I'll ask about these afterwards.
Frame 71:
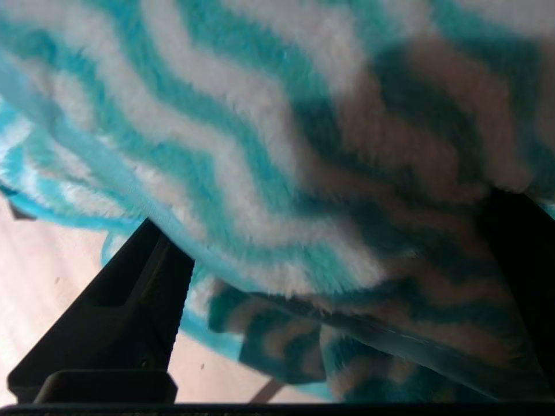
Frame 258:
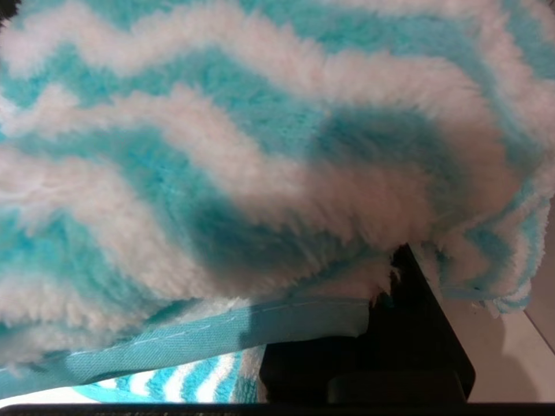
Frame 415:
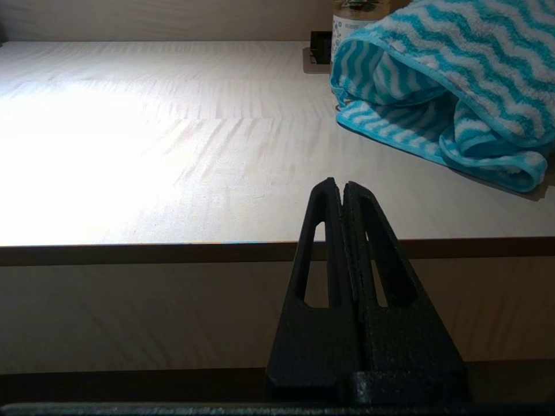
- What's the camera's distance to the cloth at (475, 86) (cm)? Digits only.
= 29.6
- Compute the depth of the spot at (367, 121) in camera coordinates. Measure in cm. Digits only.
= 38.8
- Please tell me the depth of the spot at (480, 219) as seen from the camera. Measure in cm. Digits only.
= 26.8
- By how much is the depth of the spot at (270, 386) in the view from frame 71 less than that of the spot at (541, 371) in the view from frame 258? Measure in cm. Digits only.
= 5.1
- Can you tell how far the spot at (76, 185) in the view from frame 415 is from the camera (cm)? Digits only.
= 33.4
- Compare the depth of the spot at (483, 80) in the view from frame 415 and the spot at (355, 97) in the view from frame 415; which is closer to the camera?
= spot at (483, 80) in the view from frame 415
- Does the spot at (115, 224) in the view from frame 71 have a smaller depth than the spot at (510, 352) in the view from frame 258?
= Yes.
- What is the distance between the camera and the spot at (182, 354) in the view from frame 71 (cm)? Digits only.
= 16.3
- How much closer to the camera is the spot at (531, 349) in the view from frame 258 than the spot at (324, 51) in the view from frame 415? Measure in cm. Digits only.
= 35.5
